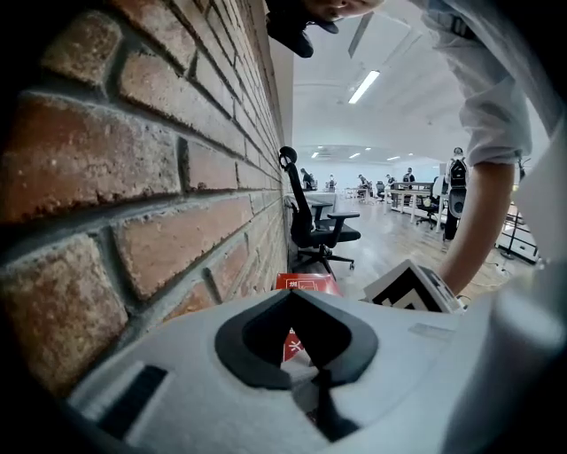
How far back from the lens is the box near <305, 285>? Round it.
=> Its depth is about 0.39 metres.
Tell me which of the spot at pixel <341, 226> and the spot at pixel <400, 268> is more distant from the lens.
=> I'd go with the spot at pixel <341, 226>.
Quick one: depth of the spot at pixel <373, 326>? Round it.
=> Depth: 0.05 metres.
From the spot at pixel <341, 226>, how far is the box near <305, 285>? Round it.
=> The distance is about 0.72 metres.
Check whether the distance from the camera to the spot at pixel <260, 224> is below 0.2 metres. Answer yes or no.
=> no
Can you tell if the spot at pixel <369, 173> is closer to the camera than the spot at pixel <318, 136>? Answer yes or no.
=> no
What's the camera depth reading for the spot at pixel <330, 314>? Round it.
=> Its depth is about 0.06 metres.
